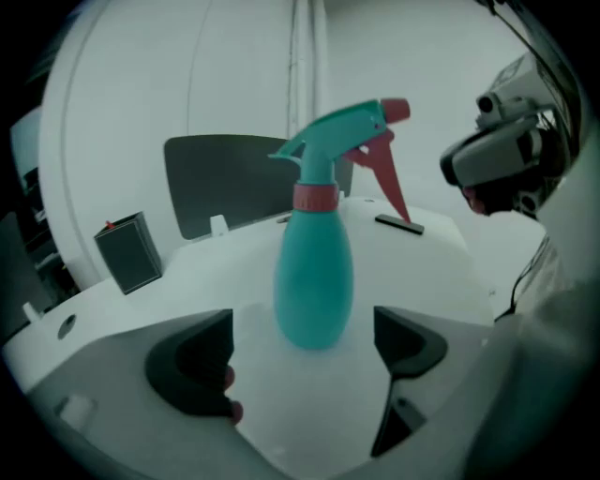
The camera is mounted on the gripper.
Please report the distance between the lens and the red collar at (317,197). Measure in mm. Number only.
83

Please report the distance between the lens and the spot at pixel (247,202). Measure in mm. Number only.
373

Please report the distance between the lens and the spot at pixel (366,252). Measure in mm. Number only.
284

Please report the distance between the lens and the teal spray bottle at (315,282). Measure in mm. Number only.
90

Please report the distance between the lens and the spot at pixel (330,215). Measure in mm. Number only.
87

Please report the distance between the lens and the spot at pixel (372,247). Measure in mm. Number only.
300

